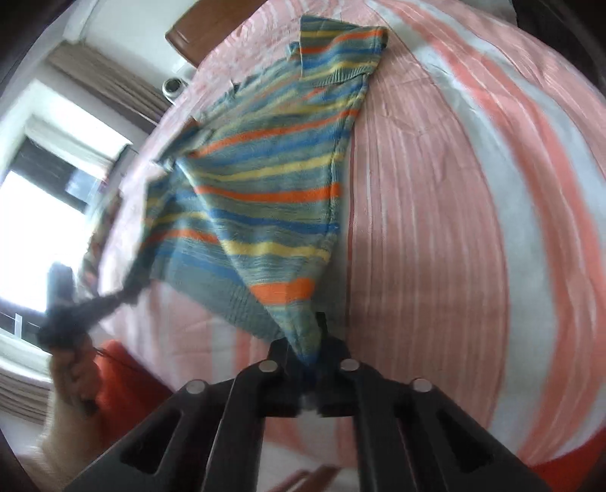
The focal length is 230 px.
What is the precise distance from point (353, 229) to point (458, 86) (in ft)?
0.560

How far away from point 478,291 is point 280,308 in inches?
3.99

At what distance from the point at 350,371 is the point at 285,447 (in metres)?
0.090

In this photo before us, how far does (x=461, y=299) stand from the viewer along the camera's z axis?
0.320ft

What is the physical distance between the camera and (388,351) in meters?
0.109

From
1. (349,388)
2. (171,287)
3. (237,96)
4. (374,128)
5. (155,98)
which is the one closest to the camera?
(349,388)

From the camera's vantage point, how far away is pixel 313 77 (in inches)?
9.14

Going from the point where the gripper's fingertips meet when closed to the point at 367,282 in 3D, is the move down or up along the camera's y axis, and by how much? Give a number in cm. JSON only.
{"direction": "up", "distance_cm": 2.4}

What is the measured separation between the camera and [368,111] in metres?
0.175

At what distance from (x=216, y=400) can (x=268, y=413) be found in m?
0.019

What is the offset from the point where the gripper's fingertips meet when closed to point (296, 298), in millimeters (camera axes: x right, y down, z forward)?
(-5, -17, -12)

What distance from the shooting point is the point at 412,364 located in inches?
3.95

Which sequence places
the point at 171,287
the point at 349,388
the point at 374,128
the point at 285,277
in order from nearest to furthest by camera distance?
the point at 349,388 < the point at 285,277 < the point at 374,128 < the point at 171,287

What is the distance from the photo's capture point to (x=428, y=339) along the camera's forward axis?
0.329ft

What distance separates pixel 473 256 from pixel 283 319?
102 mm

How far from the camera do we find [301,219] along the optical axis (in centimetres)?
15.6

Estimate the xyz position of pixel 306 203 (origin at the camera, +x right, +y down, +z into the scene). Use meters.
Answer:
(0.001, -0.039, 0.161)

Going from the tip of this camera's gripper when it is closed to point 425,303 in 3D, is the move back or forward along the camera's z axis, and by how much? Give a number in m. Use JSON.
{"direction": "back", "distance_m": 0.022}

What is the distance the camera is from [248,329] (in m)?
0.153

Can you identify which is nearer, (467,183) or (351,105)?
(467,183)

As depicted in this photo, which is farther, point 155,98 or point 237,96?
point 155,98

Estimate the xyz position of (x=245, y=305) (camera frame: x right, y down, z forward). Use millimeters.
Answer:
(-42, 32, 159)

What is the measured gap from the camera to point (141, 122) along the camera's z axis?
6.057 feet

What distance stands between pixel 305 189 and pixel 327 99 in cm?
12.2

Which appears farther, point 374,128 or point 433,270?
point 374,128

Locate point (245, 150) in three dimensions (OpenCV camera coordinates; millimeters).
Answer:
(-60, -110, 216)

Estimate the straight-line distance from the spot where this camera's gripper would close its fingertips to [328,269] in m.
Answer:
0.036
